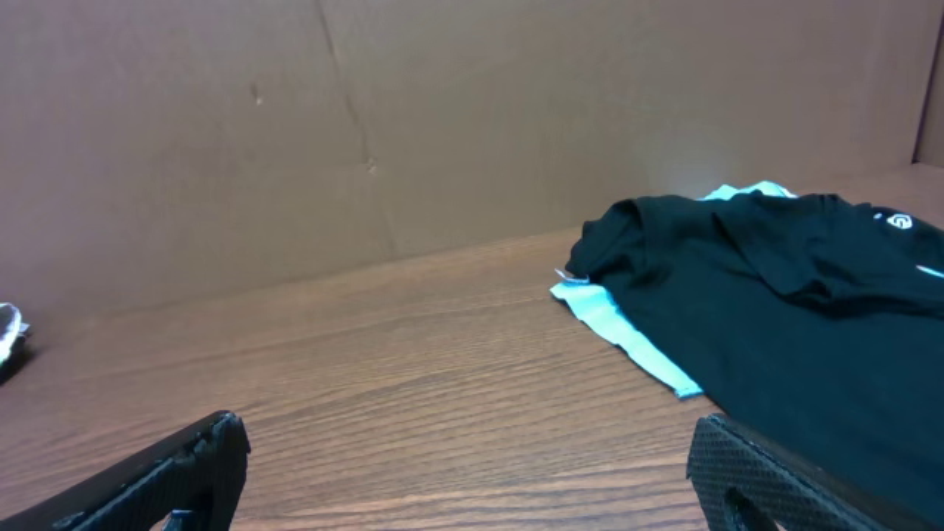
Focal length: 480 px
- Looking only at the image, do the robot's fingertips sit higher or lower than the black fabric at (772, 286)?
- Lower
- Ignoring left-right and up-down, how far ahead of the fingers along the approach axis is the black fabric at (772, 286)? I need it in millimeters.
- About 262 mm
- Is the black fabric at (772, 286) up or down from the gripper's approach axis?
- Down
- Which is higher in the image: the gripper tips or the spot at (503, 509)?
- The gripper tips
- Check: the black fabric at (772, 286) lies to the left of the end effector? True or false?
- False
